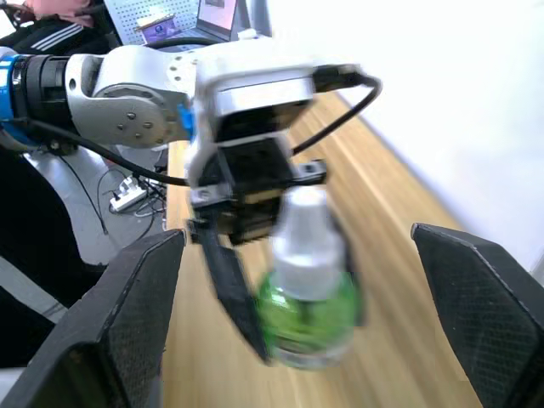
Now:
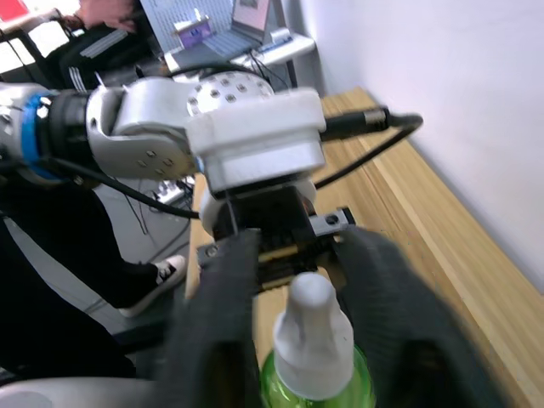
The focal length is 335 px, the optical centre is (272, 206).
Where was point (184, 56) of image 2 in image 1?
hidden
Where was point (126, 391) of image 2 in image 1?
hidden
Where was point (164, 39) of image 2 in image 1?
[126, 35]
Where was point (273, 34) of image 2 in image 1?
[239, 33]
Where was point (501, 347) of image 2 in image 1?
hidden
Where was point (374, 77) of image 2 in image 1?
hidden
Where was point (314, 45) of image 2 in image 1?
hidden
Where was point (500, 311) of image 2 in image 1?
hidden
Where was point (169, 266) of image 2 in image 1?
hidden
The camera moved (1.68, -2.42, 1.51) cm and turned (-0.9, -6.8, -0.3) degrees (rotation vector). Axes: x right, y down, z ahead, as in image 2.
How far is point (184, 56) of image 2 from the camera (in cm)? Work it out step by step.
Match in image 1: hidden, so can't triangulate
Depth by eye ≈ 104.5 cm
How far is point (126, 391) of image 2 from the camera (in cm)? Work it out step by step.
Match in image 1: hidden, so can't triangulate
Depth by eye ≈ 34.6 cm
